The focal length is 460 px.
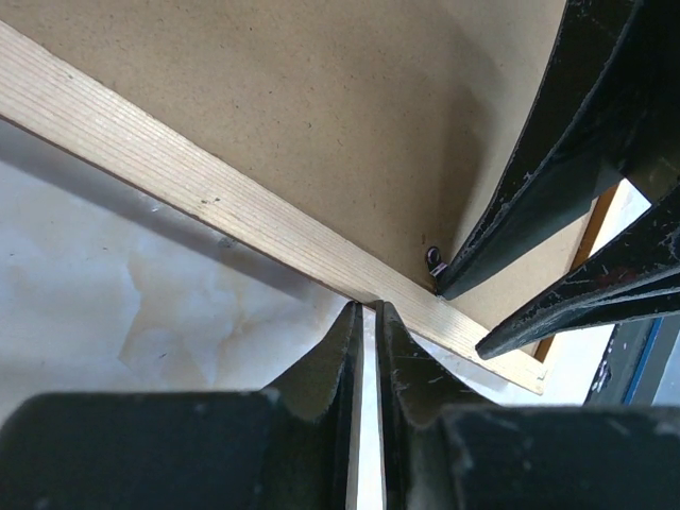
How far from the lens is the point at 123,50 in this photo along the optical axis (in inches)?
3.96

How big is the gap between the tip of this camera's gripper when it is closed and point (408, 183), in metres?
0.046

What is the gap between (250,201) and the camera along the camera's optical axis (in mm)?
117

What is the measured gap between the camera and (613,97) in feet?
0.376

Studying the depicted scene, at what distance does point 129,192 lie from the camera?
11.9cm

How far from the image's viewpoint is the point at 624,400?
1.148 feet

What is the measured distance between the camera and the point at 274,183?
12.6 centimetres

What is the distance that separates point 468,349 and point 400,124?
9.3 centimetres

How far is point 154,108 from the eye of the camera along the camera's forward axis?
0.106 m

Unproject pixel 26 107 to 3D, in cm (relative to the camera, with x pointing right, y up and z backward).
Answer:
(-6.0, 2.8, -9.0)

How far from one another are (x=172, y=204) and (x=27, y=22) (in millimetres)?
43

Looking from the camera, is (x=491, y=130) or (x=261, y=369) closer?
(x=261, y=369)

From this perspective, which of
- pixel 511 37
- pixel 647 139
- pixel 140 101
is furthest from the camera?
pixel 511 37

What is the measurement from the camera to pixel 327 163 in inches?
5.31

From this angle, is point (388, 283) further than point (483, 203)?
No

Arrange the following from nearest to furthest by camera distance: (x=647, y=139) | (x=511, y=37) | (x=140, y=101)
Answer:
(x=140, y=101)
(x=647, y=139)
(x=511, y=37)

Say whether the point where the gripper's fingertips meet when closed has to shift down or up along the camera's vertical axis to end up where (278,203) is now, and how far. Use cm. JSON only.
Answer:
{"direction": "up", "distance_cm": 3.3}

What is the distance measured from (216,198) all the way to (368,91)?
0.058 m

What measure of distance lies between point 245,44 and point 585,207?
0.126 meters

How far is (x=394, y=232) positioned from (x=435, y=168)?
2.8cm

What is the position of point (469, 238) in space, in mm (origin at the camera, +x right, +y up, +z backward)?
(44, 6, -155)

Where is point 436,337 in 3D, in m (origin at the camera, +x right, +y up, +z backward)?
(0.036, -0.031, -0.170)

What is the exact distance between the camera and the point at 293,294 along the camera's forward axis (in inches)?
6.07

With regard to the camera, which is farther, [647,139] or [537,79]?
[537,79]

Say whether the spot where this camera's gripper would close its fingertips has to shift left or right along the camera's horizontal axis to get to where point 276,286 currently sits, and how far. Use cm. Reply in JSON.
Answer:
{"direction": "left", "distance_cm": 3.0}

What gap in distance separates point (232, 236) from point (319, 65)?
0.053 meters

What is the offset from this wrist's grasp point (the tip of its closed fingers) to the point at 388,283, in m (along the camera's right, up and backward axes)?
(0.006, 0.010, -0.001)
